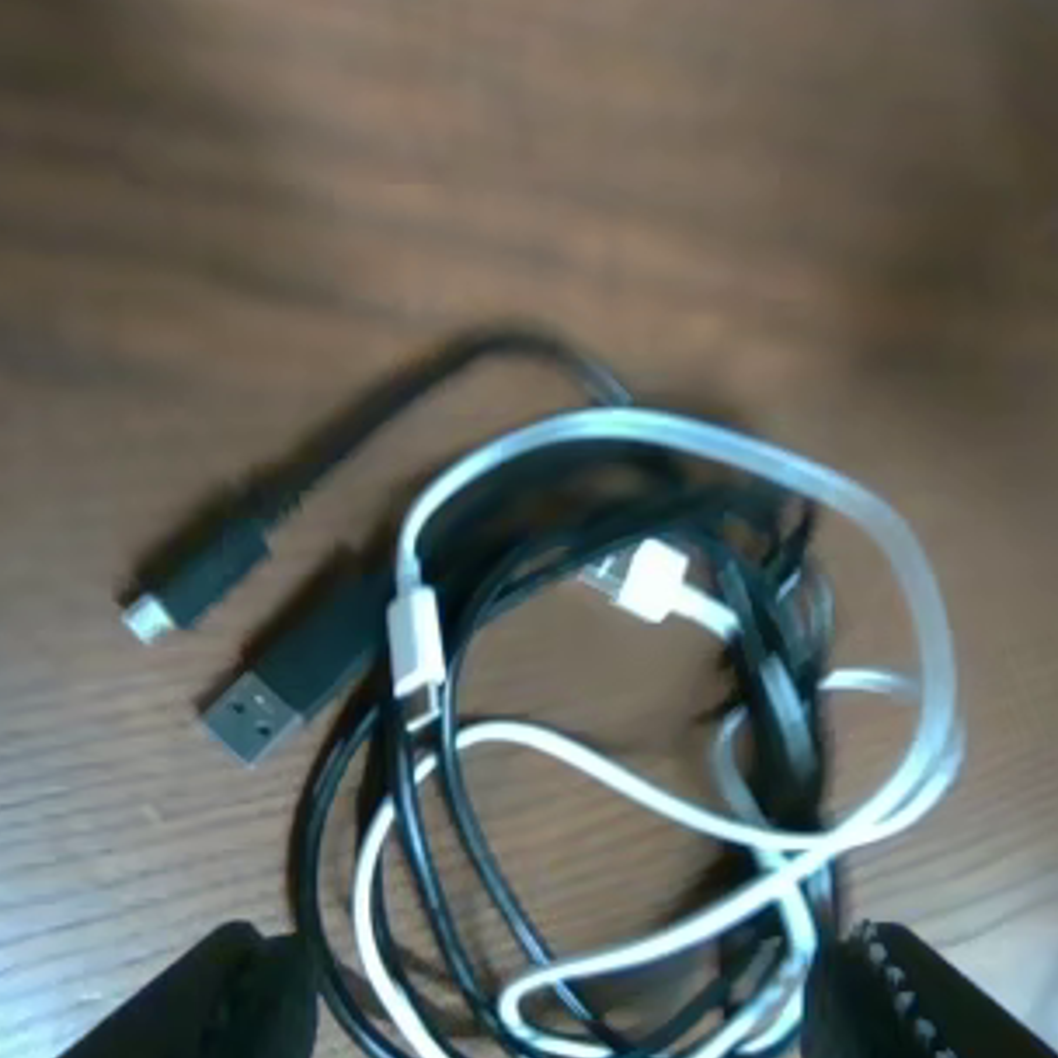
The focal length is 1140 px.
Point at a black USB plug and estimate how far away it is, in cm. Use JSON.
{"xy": [314, 656], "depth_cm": 20.4}
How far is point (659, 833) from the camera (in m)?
0.261
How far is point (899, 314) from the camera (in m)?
0.306
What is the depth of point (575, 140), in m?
0.241
